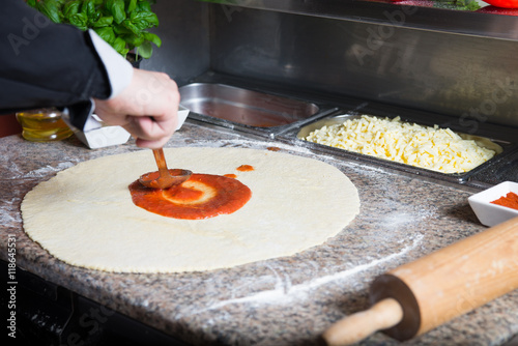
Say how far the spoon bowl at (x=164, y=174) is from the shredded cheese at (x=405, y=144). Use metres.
Around 0.363 metres
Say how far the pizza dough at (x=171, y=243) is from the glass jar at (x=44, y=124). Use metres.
Around 0.422 metres
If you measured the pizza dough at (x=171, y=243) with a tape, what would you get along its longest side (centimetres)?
Around 40.4 centimetres
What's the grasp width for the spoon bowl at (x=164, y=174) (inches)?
Around 2.6 inches
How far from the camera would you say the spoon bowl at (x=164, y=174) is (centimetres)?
Around 115.2 centimetres
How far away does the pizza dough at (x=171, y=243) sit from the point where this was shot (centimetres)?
Around 103.7 centimetres
